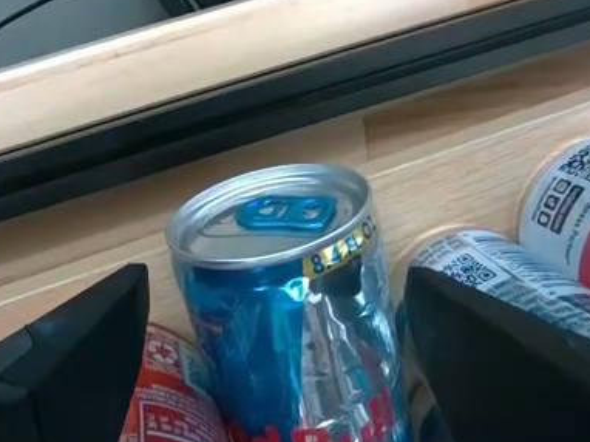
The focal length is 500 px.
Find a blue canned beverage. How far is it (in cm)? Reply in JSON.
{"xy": [275, 241], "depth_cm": 11.1}
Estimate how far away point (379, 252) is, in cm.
12.1
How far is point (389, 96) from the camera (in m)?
0.169
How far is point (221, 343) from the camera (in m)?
0.116
